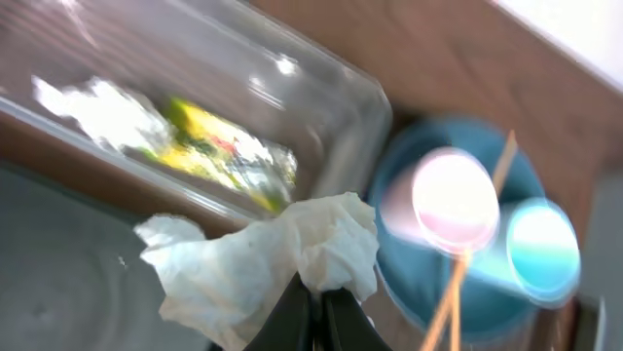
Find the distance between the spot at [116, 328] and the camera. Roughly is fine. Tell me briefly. 25 cm from the camera.
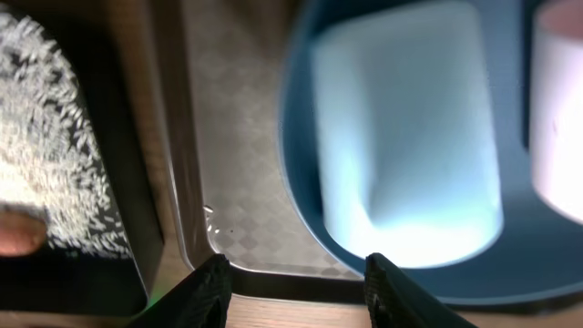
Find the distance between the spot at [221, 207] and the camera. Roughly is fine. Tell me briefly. 19 cm from the camera.
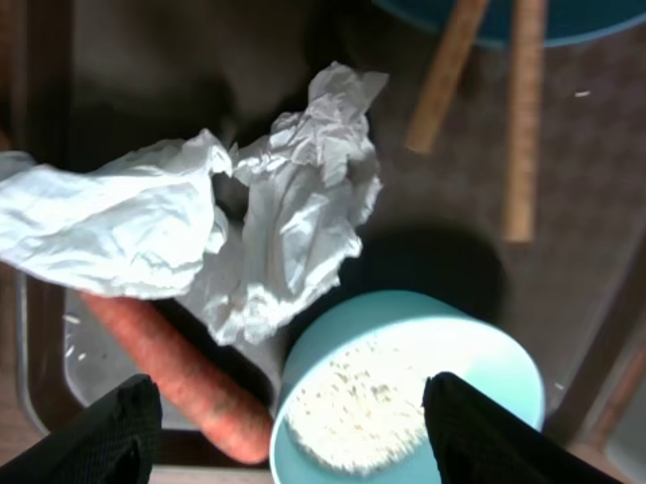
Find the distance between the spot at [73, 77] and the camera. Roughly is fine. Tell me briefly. 15 cm from the camera.
